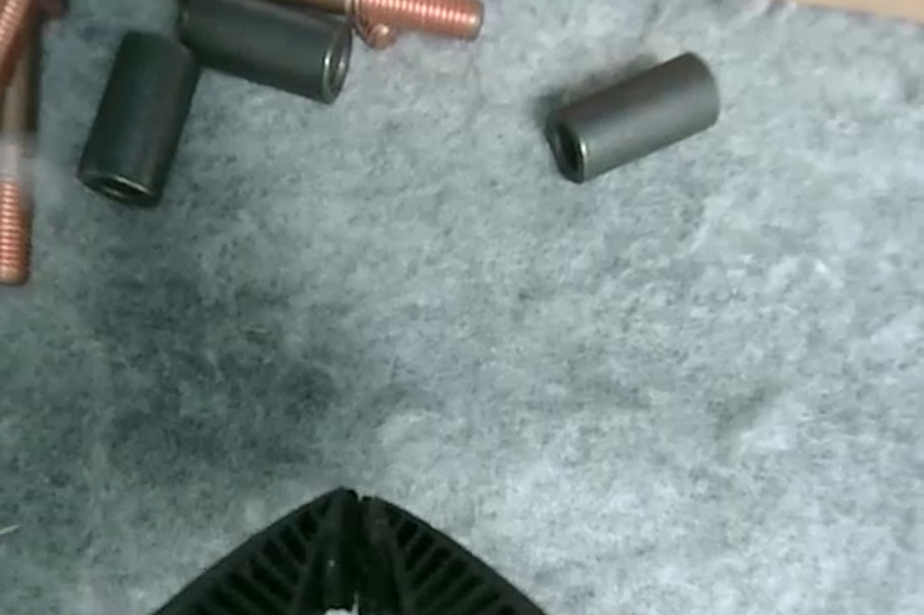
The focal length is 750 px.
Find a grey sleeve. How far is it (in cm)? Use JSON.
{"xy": [634, 117], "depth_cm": 16.2}
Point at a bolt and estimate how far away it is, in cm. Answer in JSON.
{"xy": [359, 0], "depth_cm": 16.4}
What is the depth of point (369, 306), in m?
0.168
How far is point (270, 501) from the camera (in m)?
0.160
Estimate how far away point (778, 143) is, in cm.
17.7
